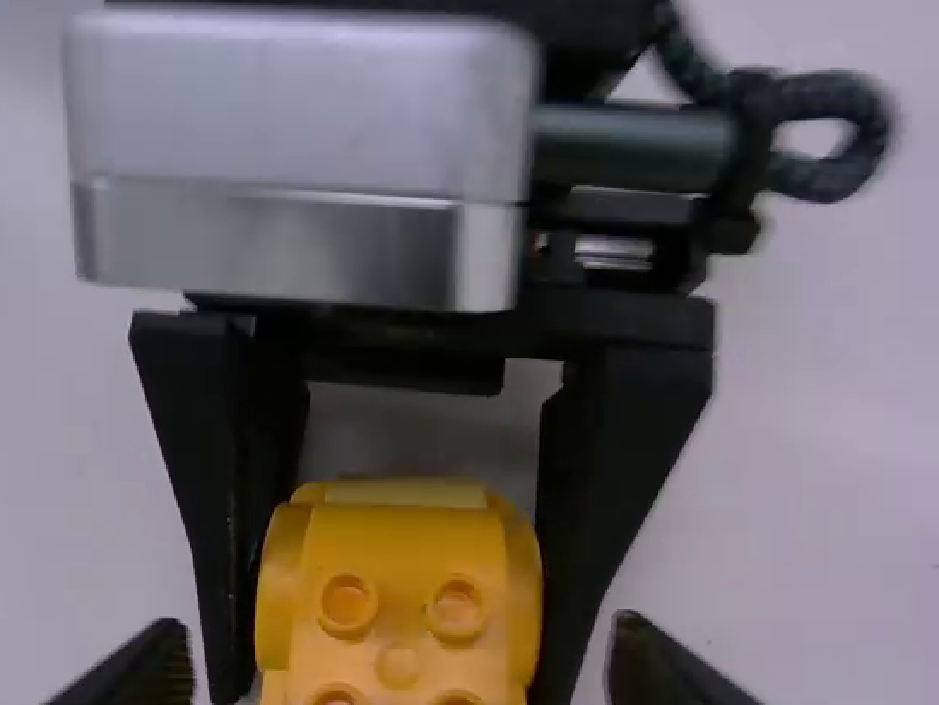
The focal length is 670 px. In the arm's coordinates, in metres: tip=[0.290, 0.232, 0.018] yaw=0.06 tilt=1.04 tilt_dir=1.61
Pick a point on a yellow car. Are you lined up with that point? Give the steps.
Yellow car: at (399, 666)
Where the gripper would land if it went straight down: (398, 652)
Error right in the picture ~ 0.000 m
Error up in the picture ~ -0.002 m
Picture right, in the arm's axes = (cos(yaw), sin(yaw)) = (cos(0.06), sin(0.06)) = (0.998, 0.060)
Picture up, in the arm's axes = (-sin(yaw), cos(yaw)) = (-0.060, 0.998)
Move = error right * picture right + error up * picture up = 0.000 * (0.998, 0.060) + (-0.002) * (-0.060, 0.998) = (0.000, -0.002) m
Target = tip + move = (0.290, 0.232) + (0.000, -0.002) = (0.290, 0.230) m
Length of the move = sqrt(0.000**2 + (-0.002)**2) = 0.002 m
Lined up (within 0.02 m)? 0.002 < 0.02, so yes
